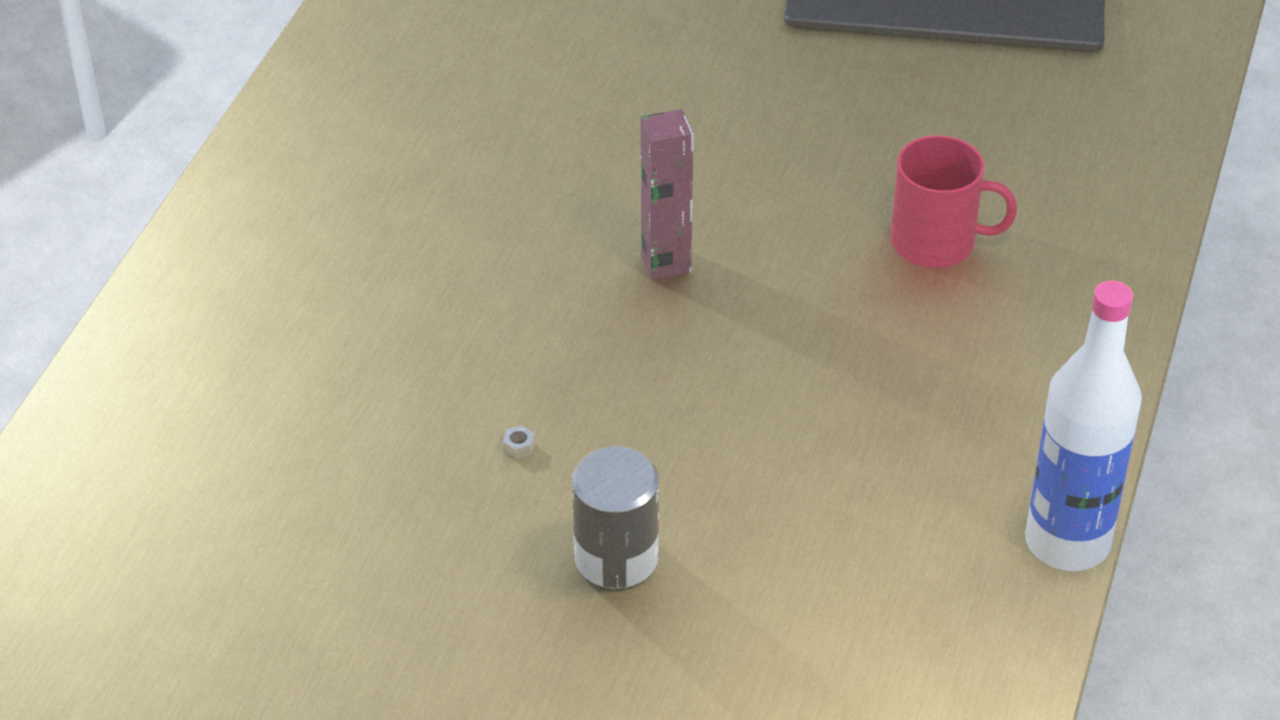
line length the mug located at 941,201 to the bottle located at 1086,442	1.3 feet
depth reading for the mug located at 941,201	7.8 feet
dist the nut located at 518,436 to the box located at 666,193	0.9 feet
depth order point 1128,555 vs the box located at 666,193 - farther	point 1128,555
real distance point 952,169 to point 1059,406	1.5 feet
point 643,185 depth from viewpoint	7.8 feet
